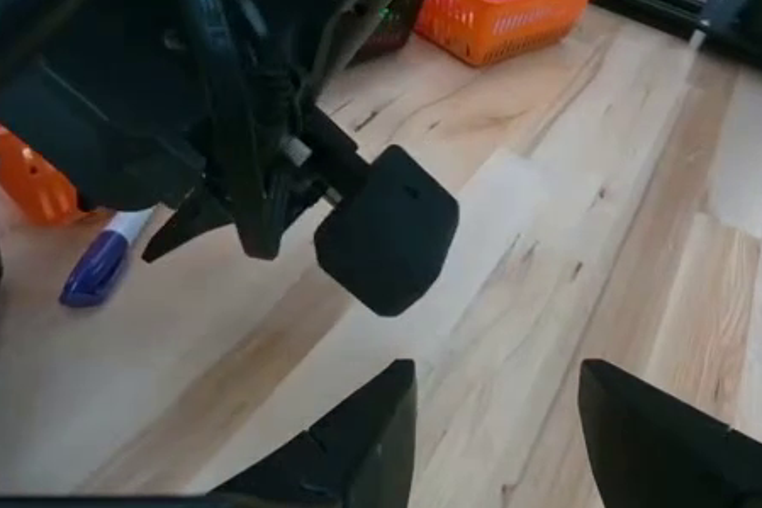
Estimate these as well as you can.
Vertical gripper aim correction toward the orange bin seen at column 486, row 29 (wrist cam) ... up
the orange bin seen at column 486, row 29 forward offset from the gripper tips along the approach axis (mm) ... 347
